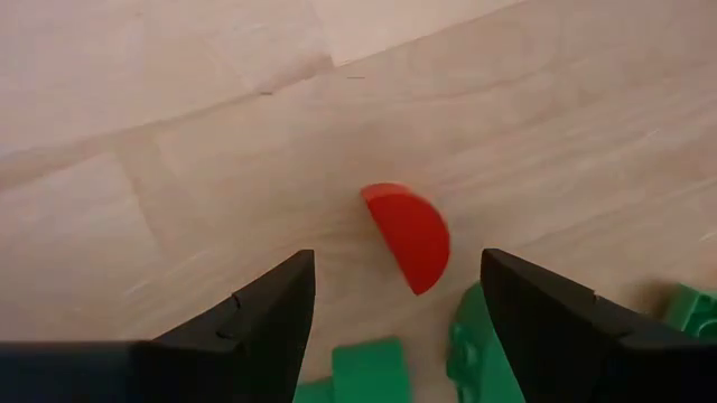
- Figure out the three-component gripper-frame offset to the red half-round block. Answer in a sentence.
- From the current fingertip position, the red half-round block is reached by moving 0.5 cm right, 0.6 cm up and 1.1 cm forward.
